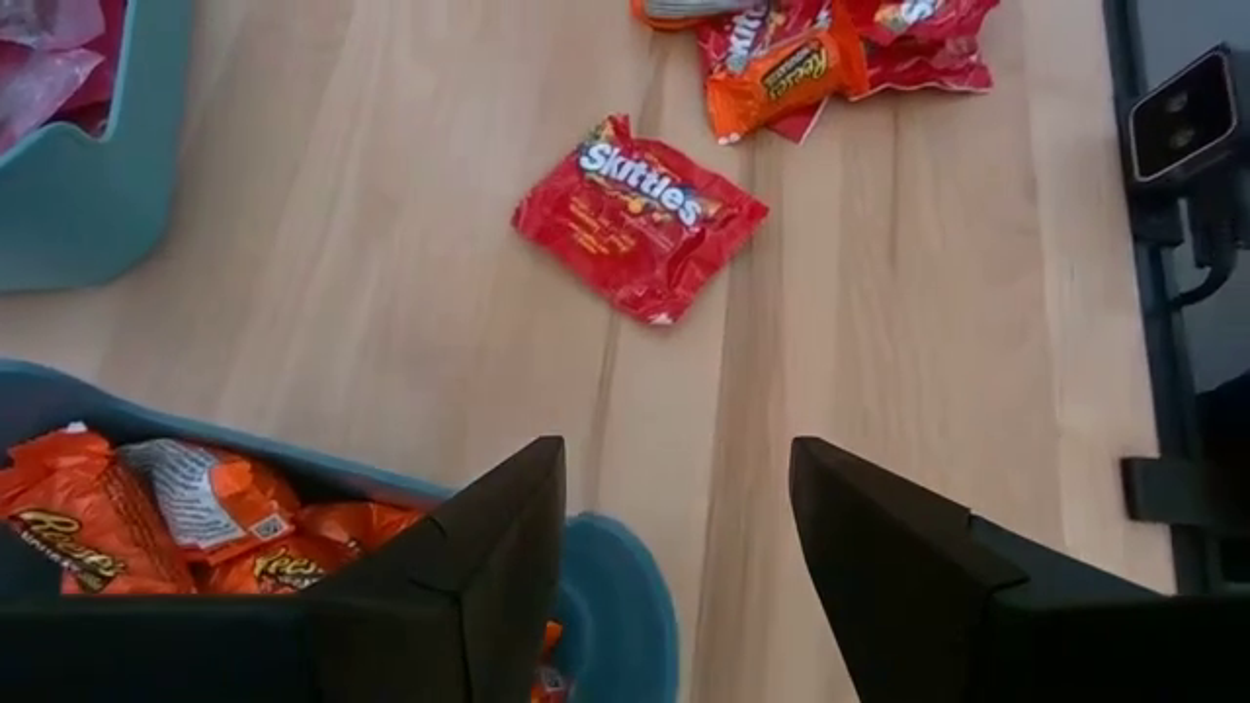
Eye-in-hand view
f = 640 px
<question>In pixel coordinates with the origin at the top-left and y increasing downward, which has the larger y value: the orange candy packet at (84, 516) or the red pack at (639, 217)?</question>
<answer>the orange candy packet</answer>
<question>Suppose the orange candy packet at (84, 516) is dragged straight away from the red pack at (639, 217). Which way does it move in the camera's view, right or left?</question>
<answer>left</answer>
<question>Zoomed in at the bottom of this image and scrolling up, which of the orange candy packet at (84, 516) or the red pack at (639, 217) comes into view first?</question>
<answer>the orange candy packet</answer>
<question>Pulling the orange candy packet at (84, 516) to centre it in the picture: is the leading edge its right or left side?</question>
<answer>right</answer>
